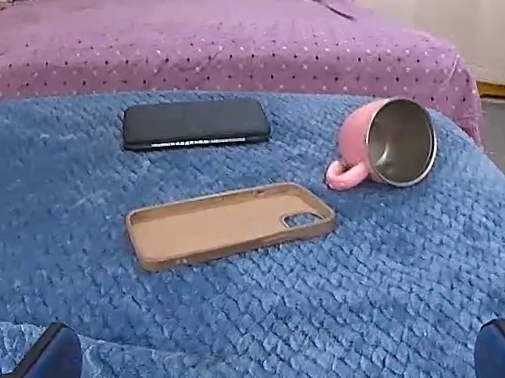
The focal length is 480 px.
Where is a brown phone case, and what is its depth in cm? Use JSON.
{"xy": [198, 229], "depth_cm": 35.2}
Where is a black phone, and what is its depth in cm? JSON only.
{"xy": [220, 120], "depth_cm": 50.4}
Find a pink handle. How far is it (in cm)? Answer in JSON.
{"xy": [342, 177], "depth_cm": 40.8}
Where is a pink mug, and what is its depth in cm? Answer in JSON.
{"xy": [385, 142], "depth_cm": 45.9}
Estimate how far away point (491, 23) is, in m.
2.465
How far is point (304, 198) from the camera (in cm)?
39.3
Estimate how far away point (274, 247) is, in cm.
33.6
